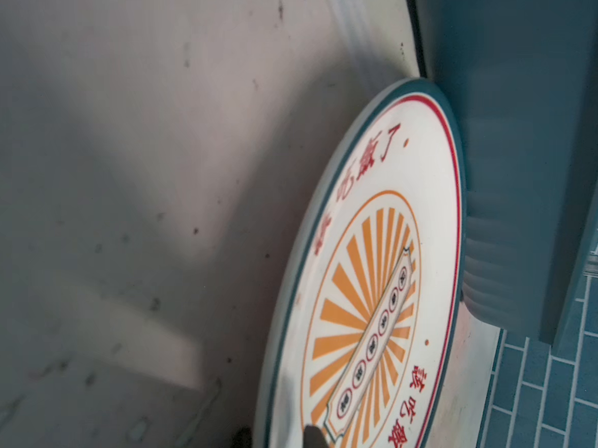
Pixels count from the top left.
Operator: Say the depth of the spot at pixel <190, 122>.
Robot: Around 2.7 in.
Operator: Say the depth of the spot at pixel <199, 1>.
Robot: Around 2.7 in.
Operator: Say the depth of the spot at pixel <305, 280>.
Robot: Around 3.3 in.
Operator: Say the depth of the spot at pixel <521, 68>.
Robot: Around 5.3 in.
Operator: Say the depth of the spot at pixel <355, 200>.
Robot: Around 4.5 in.
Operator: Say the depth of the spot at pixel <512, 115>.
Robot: Around 5.9 in.
